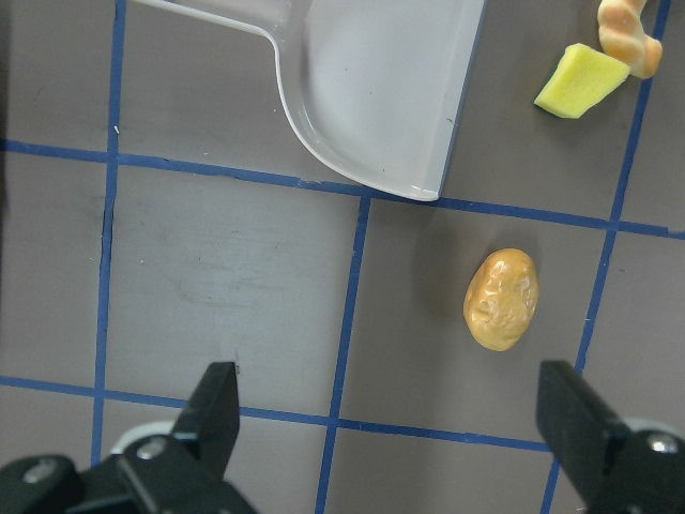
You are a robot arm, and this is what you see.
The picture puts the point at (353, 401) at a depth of 50.8 cm.
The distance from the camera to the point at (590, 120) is 46.1 cm.
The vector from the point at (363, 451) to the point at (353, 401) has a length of 5.7 cm.
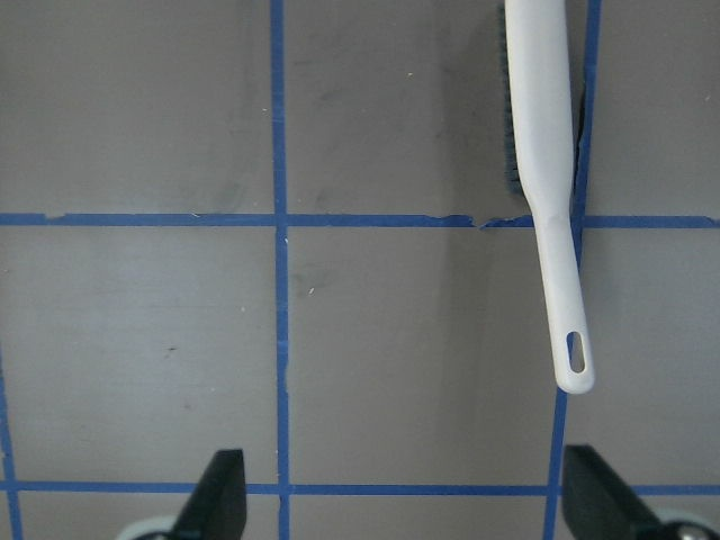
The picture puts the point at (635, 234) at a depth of 41.7 cm.
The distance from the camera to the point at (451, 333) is 43.4 cm.
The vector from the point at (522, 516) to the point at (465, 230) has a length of 26.4 cm.
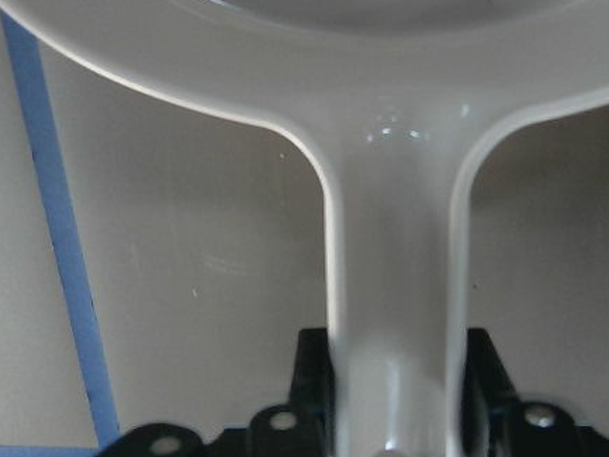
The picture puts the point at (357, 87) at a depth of 14.5 cm.
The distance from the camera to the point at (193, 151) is 20.9 cm.
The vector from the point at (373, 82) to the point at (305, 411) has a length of 7.4 cm.
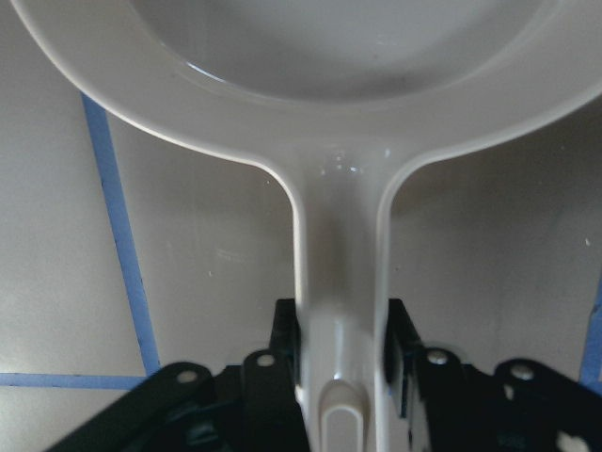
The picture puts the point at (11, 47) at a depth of 19.1 cm.
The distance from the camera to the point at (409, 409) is 11.3 cm.
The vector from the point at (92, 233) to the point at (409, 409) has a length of 17.8 cm.
